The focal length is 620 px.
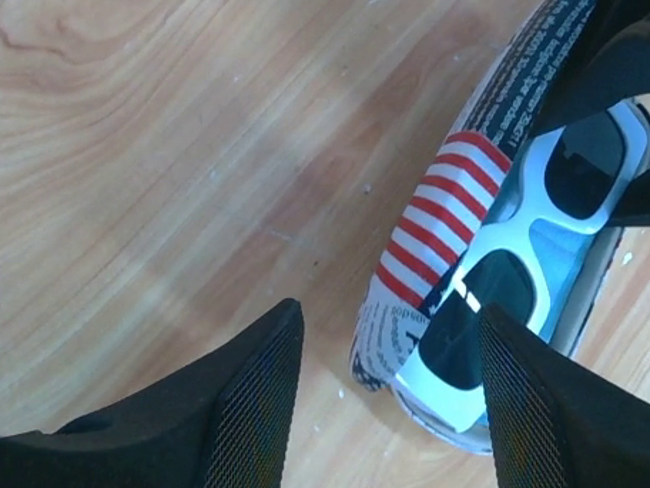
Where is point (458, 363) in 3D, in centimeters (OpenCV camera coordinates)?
(4.5, 4.0, 20.3)

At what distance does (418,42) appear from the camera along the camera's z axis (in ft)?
0.802

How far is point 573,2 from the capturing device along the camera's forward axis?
0.189m

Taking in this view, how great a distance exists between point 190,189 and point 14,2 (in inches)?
3.10

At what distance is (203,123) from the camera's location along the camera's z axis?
0.217 metres

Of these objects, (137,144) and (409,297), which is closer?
(409,297)

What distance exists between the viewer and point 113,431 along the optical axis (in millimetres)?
73

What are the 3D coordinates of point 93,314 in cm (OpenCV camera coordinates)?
(-7.2, 2.2, 20.3)

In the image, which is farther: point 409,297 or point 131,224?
point 131,224

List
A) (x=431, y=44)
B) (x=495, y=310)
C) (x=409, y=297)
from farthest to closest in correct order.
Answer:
(x=431, y=44), (x=409, y=297), (x=495, y=310)

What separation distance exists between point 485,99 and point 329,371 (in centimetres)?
11.0

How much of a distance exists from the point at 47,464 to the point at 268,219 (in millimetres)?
177

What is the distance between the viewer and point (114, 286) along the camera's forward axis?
0.674 feet

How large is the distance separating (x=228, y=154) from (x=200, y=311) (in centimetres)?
5.5

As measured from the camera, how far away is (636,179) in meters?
0.225

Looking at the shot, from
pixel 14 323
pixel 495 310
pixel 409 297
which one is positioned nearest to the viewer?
pixel 495 310

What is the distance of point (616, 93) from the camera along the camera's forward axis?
0.545 feet

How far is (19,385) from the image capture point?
0.196 m

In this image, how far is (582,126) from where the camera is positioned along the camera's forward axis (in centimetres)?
22.1

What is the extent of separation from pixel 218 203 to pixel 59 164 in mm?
51

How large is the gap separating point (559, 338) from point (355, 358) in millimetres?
84

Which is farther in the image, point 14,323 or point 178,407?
point 14,323

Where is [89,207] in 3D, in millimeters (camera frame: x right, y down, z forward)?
(-75, -12, 205)
